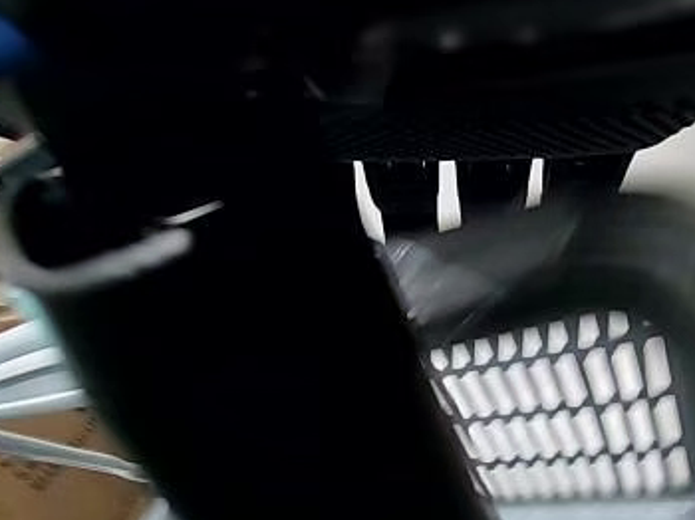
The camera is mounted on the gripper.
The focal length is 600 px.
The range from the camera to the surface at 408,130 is 7 cm.
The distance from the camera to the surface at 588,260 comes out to 10 cm.
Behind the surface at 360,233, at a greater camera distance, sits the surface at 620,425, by 24 cm.
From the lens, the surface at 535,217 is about 10 cm away.
